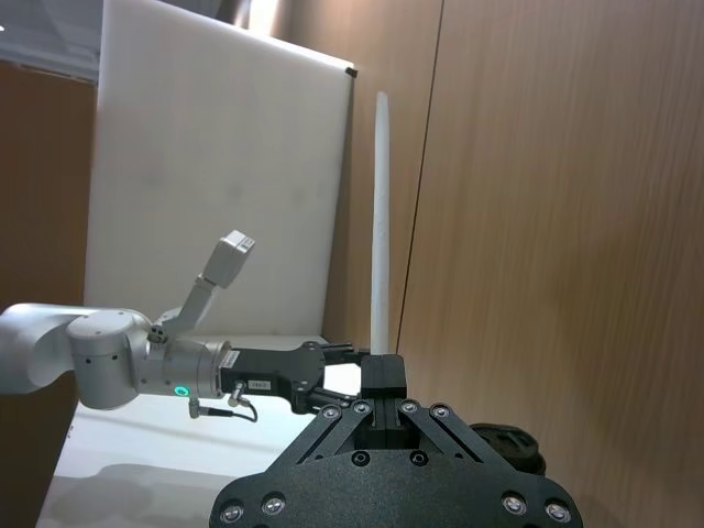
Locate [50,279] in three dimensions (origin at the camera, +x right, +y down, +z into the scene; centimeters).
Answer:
(-60.5, 3.1, 85.2)

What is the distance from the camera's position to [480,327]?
24.03 inches

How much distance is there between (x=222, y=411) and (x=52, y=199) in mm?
644

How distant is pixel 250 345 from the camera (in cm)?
97.0

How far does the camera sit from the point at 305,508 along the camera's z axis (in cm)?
10.0

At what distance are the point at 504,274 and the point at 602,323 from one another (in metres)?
0.149

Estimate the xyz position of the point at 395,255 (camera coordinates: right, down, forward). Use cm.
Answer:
(7.9, -1.7, 83.0)

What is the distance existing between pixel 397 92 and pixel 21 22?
4.437 m

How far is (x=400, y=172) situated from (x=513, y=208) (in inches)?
12.13

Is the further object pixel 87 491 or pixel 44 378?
pixel 87 491

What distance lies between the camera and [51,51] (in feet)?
12.506

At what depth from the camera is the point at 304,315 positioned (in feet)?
3.626

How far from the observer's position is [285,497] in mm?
104

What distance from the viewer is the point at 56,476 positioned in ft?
1.564

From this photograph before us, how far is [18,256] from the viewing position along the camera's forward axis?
2.700ft

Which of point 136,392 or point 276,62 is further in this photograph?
point 276,62

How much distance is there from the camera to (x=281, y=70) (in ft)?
3.215

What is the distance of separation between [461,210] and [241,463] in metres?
0.463

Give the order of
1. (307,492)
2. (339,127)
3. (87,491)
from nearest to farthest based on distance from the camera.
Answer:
(307,492) < (87,491) < (339,127)

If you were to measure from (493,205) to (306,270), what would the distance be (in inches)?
23.08

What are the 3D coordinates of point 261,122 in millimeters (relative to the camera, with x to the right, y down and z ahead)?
(-211, -322, 980)

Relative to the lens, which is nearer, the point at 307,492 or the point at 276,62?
the point at 307,492

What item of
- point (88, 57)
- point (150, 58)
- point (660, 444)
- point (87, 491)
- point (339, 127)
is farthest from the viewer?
point (88, 57)
